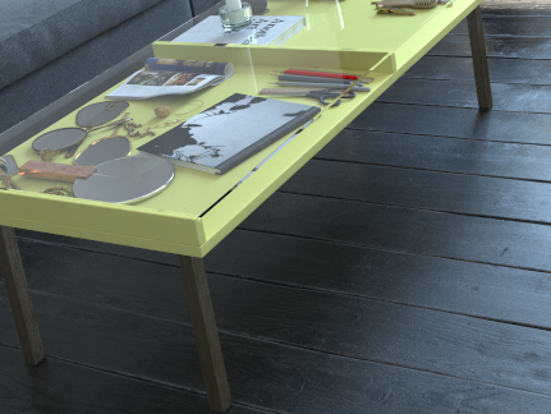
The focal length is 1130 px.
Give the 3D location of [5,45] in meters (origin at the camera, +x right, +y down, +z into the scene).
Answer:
(-0.71, -0.42, 2.92)

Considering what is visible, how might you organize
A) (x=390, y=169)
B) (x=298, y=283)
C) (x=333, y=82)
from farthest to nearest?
(x=333, y=82)
(x=390, y=169)
(x=298, y=283)

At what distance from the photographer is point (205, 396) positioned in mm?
2027

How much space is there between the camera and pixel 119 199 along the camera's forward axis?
1106cm

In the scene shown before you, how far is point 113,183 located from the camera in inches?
438

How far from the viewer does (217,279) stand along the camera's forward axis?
7.78ft

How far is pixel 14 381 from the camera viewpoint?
7.10 ft

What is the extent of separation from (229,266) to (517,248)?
582mm

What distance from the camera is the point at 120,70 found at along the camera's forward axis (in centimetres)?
1201

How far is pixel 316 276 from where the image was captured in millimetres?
2309

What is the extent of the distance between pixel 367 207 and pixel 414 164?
0.72 feet

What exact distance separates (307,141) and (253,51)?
9.09 m

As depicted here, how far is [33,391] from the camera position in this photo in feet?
6.97

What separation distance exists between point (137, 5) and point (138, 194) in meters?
7.76

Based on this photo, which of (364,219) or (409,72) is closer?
(364,219)

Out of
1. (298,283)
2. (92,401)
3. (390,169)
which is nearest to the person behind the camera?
(92,401)

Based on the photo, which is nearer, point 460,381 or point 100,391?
point 460,381

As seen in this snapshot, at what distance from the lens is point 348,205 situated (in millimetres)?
2556

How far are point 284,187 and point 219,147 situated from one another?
8.26m

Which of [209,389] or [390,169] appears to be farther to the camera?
[390,169]

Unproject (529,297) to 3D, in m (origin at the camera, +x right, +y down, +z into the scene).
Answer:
(0.46, 0.16, 2.13)

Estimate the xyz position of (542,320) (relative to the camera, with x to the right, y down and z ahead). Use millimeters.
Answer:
(465, 190, 2059)

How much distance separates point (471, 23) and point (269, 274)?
89 centimetres
